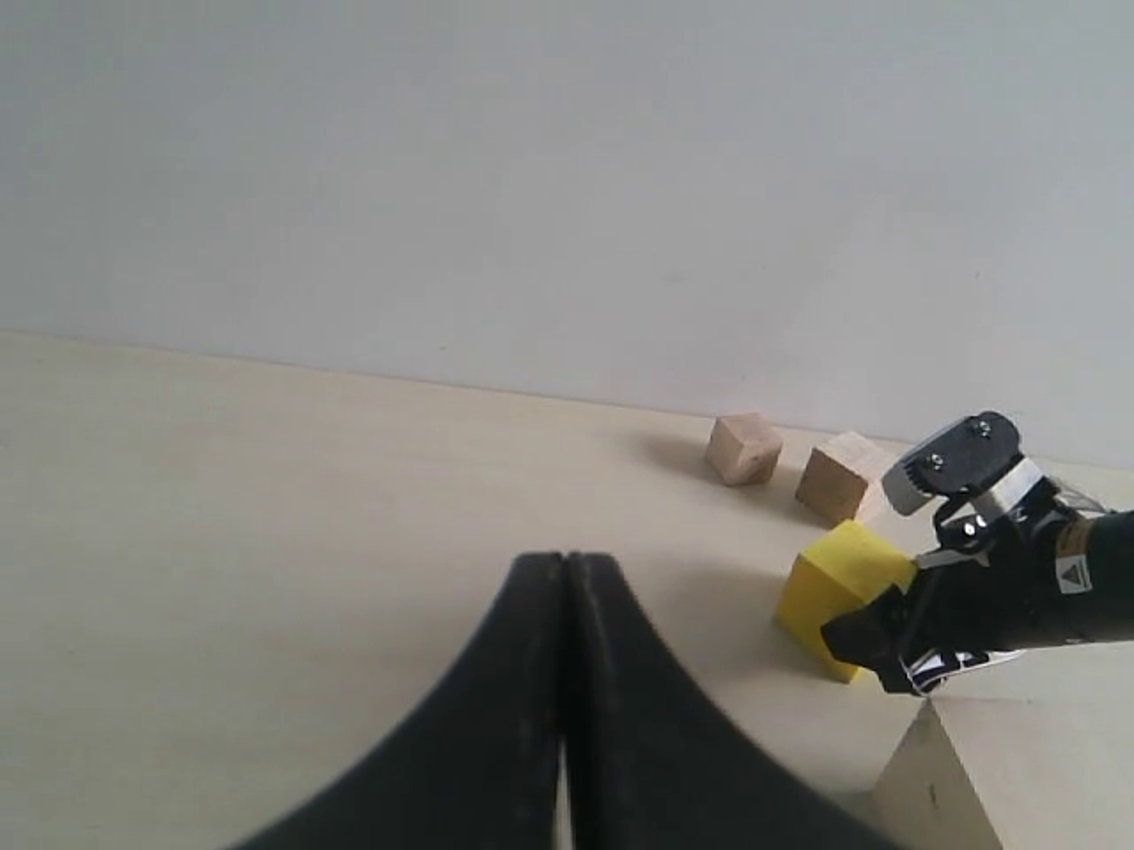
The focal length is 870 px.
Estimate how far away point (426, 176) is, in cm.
63.3
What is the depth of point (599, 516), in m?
0.620
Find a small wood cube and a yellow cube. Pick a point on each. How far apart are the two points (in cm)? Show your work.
Small wood cube: at (746, 443), depth: about 66.1 cm
Yellow cube: at (840, 574), depth: about 52.2 cm
Difference in the image plane: about 7.3 cm
Depth difference = 66.1 - 52.2 = 13.9 cm
Straight-line distance = sqrt(difference in the image plane^2 + depth difference^2) = sqrt(7.3^2 + 13.9^2) = 15.7 cm
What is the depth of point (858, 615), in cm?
48.6
